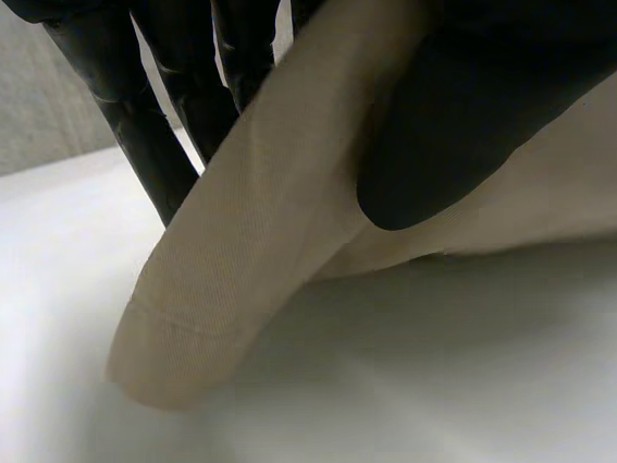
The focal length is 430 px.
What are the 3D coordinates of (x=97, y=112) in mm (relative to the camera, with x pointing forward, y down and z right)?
(581, -163, -290)

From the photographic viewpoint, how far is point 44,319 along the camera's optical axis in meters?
0.213

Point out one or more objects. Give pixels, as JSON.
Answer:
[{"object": "cloth", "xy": [251, 238]}]

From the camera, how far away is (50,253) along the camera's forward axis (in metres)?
0.268

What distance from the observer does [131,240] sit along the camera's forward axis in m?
0.276

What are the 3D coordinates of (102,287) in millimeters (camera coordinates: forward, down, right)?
(235, 31, -114)

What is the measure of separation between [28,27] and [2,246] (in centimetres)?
36.7

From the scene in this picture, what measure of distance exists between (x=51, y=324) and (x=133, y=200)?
0.475 feet

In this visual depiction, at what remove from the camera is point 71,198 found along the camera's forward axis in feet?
1.197

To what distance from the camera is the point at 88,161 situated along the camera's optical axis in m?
0.517

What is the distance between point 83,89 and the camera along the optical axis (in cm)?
56.3

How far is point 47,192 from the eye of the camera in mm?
398

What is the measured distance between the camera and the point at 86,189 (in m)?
0.389
